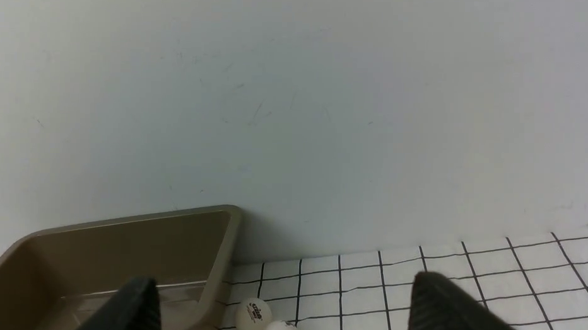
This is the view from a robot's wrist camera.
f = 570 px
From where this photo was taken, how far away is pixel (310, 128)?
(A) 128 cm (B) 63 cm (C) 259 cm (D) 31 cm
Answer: B
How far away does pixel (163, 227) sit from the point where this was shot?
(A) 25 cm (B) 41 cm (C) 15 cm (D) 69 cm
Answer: D
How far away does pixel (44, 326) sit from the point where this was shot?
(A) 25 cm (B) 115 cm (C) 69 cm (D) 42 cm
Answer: C
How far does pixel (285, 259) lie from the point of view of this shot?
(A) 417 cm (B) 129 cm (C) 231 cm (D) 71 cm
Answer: D
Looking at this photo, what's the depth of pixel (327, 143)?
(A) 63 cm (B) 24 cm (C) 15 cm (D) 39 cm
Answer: A
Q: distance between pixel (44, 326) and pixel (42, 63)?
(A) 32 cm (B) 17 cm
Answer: A
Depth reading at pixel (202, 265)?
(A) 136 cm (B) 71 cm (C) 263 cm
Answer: B
